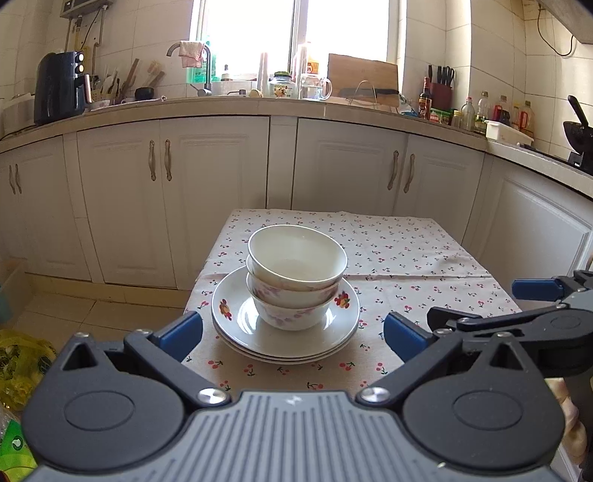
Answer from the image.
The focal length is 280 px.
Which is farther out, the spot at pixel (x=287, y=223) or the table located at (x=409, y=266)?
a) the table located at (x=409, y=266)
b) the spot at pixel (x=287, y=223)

b

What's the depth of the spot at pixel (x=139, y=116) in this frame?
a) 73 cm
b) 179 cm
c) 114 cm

a

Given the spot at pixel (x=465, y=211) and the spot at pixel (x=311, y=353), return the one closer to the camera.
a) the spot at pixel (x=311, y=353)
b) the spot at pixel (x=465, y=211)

a

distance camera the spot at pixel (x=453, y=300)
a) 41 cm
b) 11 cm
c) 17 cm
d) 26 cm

a

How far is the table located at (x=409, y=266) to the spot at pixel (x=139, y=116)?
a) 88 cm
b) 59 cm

a

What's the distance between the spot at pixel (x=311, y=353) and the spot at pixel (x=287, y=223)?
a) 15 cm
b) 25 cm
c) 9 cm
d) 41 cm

d

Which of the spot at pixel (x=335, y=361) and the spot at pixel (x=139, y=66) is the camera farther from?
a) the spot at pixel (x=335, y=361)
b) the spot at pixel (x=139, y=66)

b

